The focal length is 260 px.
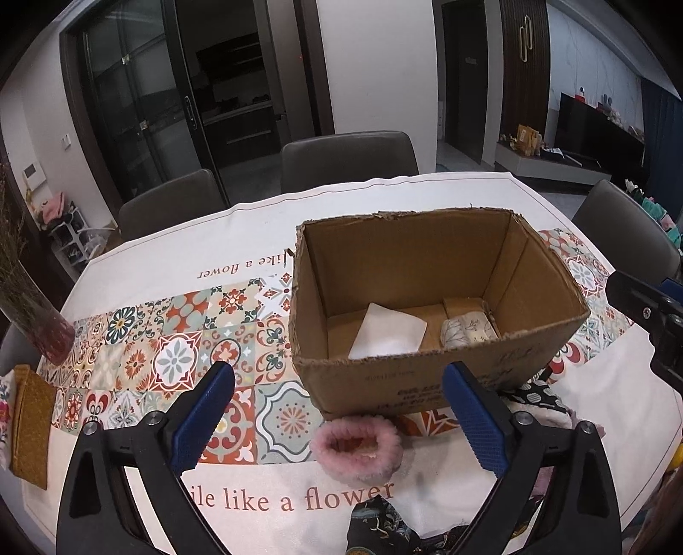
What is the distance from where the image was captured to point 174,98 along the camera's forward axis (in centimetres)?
96.5

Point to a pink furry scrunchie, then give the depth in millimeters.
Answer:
[357,446], 239 millimeters

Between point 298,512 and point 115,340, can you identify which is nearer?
point 298,512

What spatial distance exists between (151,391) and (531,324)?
504mm

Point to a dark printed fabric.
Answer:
(380, 527)

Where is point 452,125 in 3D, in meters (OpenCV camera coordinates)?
(1.573, -2.271, 2.850)

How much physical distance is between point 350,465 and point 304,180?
0.649 meters

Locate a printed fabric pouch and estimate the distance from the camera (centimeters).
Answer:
[468, 331], 28.5 centimeters

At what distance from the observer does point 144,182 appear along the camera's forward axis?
1.305m

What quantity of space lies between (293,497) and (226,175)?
3430mm

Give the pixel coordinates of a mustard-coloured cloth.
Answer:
(30, 427)

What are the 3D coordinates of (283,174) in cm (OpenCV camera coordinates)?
(-14.9, -31.2, 64.7)

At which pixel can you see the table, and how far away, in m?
(239, 239), 0.523 m

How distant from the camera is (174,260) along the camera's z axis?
511 millimetres

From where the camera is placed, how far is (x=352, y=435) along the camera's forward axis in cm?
21.2

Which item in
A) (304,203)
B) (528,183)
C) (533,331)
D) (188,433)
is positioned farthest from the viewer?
(528,183)

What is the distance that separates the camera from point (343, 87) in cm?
104.1

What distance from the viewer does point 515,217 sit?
9.09 inches

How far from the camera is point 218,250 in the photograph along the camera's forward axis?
509mm

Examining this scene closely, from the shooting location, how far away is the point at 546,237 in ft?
1.404

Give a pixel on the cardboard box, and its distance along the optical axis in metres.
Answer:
[427,256], 0.284 metres

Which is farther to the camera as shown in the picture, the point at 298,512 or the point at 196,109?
the point at 196,109

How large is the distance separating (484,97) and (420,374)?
10.575ft
